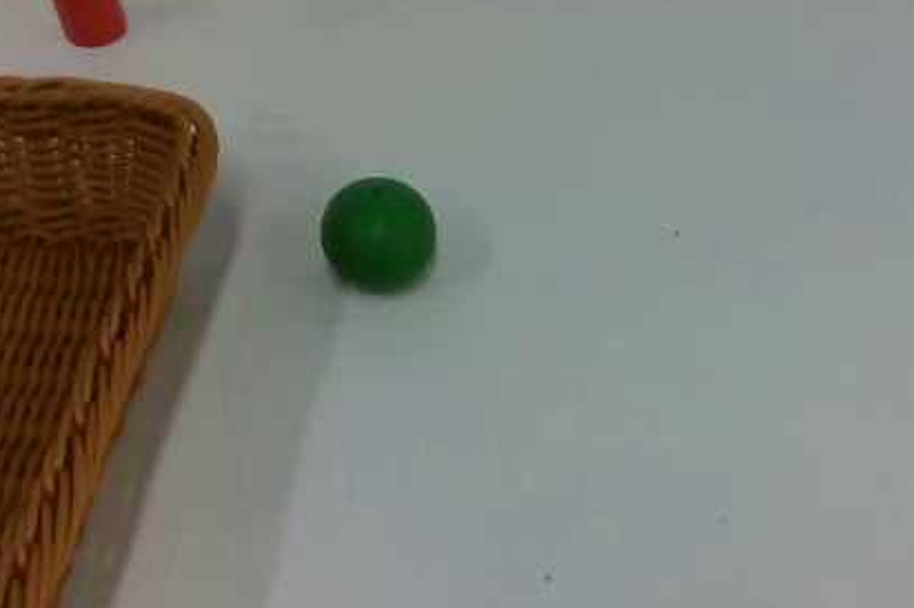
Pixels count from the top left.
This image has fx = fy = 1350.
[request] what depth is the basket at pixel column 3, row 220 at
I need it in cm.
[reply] Roughly 53.7 centimetres.
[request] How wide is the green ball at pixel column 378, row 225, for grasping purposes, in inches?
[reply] Roughly 1.7 inches.
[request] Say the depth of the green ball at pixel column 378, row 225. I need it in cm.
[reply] Roughly 49.0 centimetres.
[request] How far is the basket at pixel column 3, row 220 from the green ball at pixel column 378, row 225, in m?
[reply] Roughly 0.160 metres.
